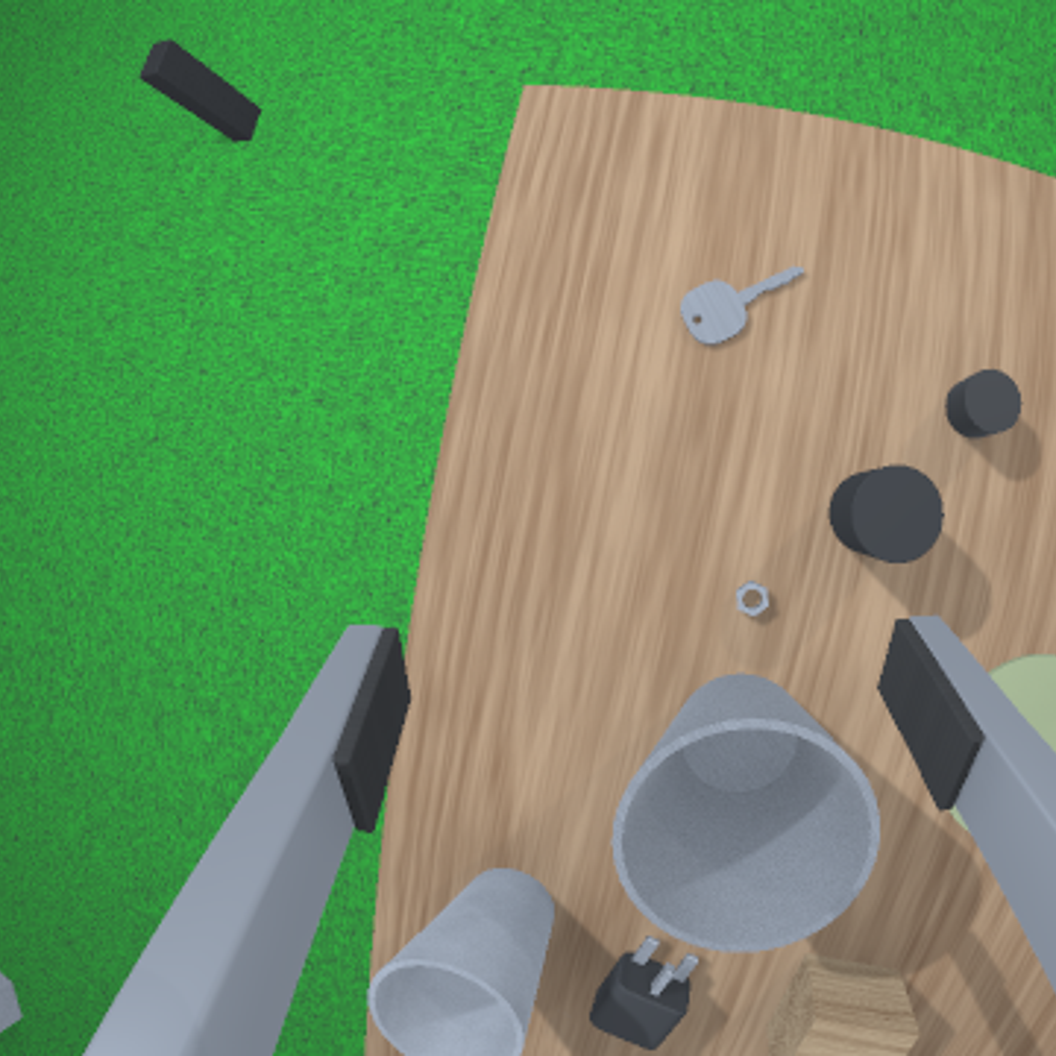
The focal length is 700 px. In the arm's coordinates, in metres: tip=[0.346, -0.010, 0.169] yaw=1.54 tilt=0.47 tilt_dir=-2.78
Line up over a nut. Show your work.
Nut: at (761, 605)
Spot straight below the gripper: (696, 555)
Error right in the picture ≈ 0.028 m
Error up in the picture ≈ -0.020 m
Picture right, in the arm's axes = (cos(yaw), sin(yaw)) = (cos(1.54), sin(1.54)) = (0.031, 1.000)
Picture up, in the arm's axes = (-sin(yaw), cos(yaw)) = (-1.000, 0.031)
Move = error right × picture right + error up × picture up = 0.028 × (0.031, 1.000) + (-0.020) × (-1.000, 0.031) = (0.021, 0.027) m
Target = tip + move = (0.346, -0.010) + (0.021, 0.027) = (0.367, 0.017) m
Distance to move = √(0.021² + 0.027²) = 0.034 m
Lined up already (within 0.02 m)? 0.034 ≥ 0.02, so no
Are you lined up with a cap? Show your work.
Cap: at (984, 403)
Spot straight below the gripper: (696, 555)
Error right in the picture ≈ 0.119 m
Error up in the picture ≈ 0.063 m
Picture right, in the arm's axes = (cos(yaw), sin(yaw)) = (cos(1.54), sin(1.54)) = (0.031, 1.000)
Picture up, in the arm's axes = (-sin(yaw), cos(yaw)) = (-1.000, 0.031)
Move = error right × picture right + error up × picture up = 0.119 × (0.031, 1.000) + 0.063 × (-1.000, 0.031) = (-0.059, 0.121) m
Target = tip + move = (0.346, -0.010) + (-0.059, 0.121) = (0.287, 0.111) m
Distance to move = √((-0.059)² + 0.121²) = 0.135 m
Lined up (within 0.02 m)? 0.135 ≥ 0.02, so no
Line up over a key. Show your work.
Key: at (726, 306)
Spot straight below the gripper: (696, 555)
Error right in the picture ≈ 0.015 m
Error up in the picture ≈ 0.108 m
Picture right, in the arm's axes = (cos(yaw), sin(yaw)) = (cos(1.54), sin(1.54)) = (0.031, 1.000)
Picture up, in the arm's axes = (-sin(yaw), cos(yaw)) = (-1.000, 0.031)
Move = error right × picture right + error up × picture up = 0.015 × (0.031, 1.000) + 0.108 × (-1.000, 0.031) = (-0.108, 0.018) m
Target = tip + move = (0.346, -0.010) + (-0.108, 0.018) = (0.238, 0.008) m
Distance to move = √((-0.108)² + 0.018²) = 0.109 m
Lined up already (within 0.02 m)? 0.109 ≥ 0.02, so no
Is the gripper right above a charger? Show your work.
Charger: at (643, 998)
Spot straight below the gripper: (696, 555)
Error right in the picture ≈ -0.016 m
Error up in the picture ≈ -0.204 m
Picture right, in the arm's axes = (cos(yaw), sin(yaw)) = (cos(1.54), sin(1.54)) = (0.031, 1.000)
Picture up, in the arm's axes = (-sin(yaw), cos(yaw)) = (-1.000, 0.031)
Move = error right × picture right + error up × picture up = -0.016 × (0.031, 1.000) + (-0.204) × (-1.000, 0.031) = (0.204, -0.022) m
Target = tip + move = (0.346, -0.010) + (0.204, -0.022) = (0.550, -0.032) m
Distance to move = √(0.204² + (-0.022)²) = 0.205 m
Lined up (within 0.02 m)? 0.205 ≥ 0.02, so no
